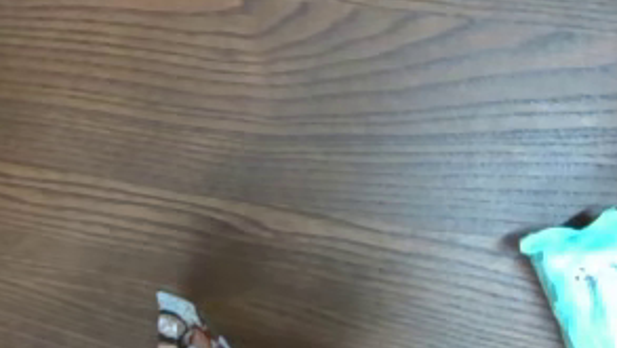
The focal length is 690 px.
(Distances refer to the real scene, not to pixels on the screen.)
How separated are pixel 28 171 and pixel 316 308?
19.3 centimetres

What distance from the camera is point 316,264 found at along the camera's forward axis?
388mm

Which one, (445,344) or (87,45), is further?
(87,45)

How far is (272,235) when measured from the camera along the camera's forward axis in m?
0.391

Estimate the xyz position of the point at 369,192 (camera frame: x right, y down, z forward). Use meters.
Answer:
(0.033, 0.011, 0.388)

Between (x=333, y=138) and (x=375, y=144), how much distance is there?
24 millimetres

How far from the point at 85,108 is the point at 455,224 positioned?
0.227 meters

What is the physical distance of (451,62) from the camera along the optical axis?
1.274 feet

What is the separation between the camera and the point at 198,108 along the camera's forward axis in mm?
399

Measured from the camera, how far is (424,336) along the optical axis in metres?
0.380

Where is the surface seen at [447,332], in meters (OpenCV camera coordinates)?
(0.075, 0.086, 0.380)

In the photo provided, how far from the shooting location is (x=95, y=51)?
408 millimetres

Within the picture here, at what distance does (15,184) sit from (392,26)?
9.64 inches

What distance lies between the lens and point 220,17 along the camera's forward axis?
402 mm

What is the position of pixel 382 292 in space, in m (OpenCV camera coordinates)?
(0.040, 0.065, 0.384)

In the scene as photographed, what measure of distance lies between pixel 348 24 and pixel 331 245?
4.96 inches

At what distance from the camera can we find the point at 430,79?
0.389 metres

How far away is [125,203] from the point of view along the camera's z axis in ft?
1.314

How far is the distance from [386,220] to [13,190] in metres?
0.226
